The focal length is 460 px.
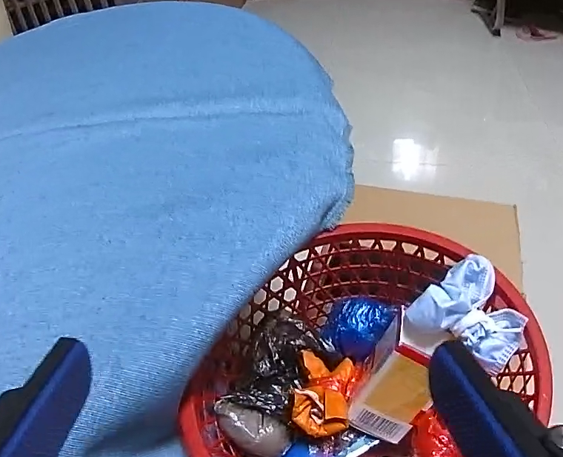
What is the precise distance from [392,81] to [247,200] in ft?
4.948

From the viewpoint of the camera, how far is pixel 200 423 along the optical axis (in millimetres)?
260

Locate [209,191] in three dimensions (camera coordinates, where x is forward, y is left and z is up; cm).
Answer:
(34.8, 5.5, 2.8)

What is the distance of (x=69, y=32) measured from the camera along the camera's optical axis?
0.715 m

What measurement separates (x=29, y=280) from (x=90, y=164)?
0.136 meters

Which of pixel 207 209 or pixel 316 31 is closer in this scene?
pixel 207 209

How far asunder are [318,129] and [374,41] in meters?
1.769

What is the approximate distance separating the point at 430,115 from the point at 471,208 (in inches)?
41.05

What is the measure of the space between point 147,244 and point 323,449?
0.653 ft

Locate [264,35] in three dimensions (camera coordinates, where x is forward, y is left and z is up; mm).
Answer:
(561, 21, 253)

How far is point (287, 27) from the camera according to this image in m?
2.167

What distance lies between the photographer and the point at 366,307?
34.7 cm

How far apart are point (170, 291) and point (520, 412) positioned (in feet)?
0.780

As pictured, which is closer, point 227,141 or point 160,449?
point 160,449

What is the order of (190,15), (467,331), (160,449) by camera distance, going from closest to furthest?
(160,449) → (467,331) → (190,15)

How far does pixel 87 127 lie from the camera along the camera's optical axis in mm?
446

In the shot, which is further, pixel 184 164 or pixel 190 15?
pixel 190 15

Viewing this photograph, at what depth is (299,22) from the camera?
2.179 meters

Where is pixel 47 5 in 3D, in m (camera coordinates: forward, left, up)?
(2.011, 1.252, 1.200)

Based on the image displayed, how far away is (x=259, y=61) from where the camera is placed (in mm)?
504

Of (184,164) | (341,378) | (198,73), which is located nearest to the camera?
(341,378)

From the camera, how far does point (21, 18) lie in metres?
2.078

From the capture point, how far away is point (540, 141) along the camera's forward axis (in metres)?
1.325
